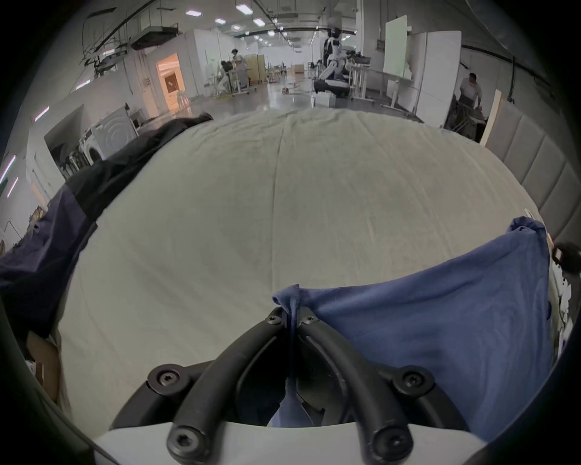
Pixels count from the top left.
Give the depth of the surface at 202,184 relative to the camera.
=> 0.251 m
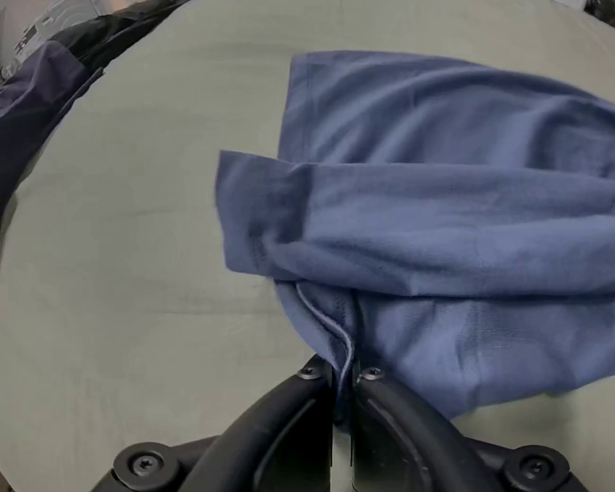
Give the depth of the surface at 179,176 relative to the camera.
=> 0.174 m
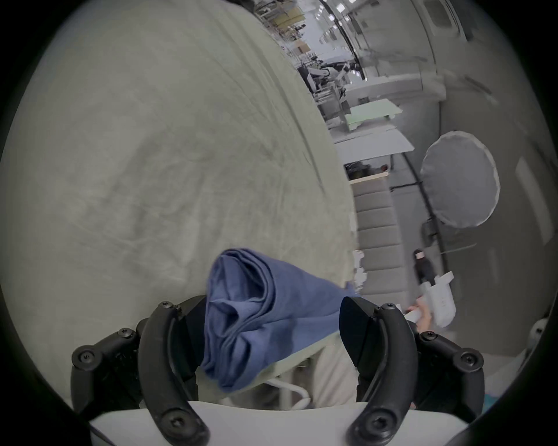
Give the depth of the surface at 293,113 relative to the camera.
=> 0.319 m
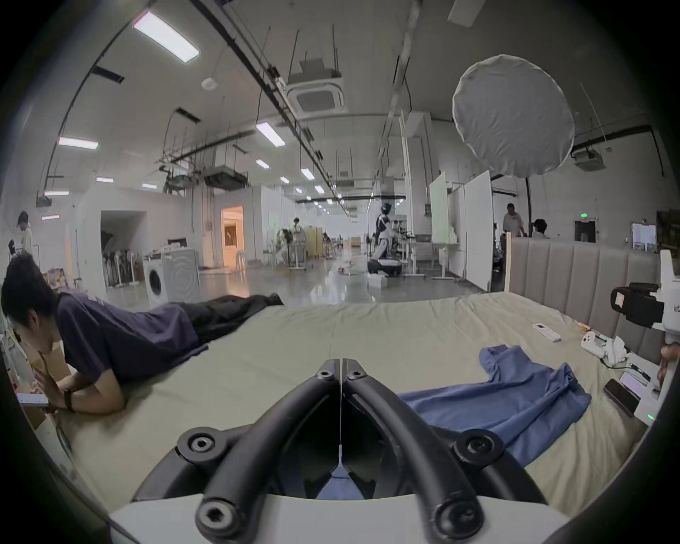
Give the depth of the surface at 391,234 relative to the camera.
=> 3.998 m
